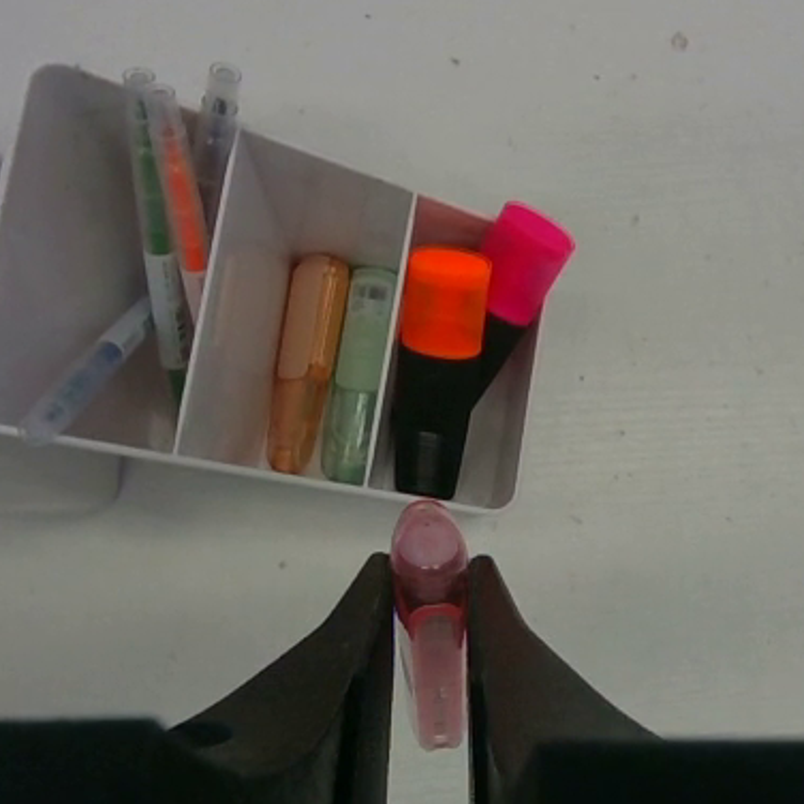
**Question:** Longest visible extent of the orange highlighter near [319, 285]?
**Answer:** around 0.083 metres

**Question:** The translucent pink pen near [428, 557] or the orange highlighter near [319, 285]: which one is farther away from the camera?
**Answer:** the orange highlighter

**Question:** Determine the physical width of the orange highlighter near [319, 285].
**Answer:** around 0.020 metres

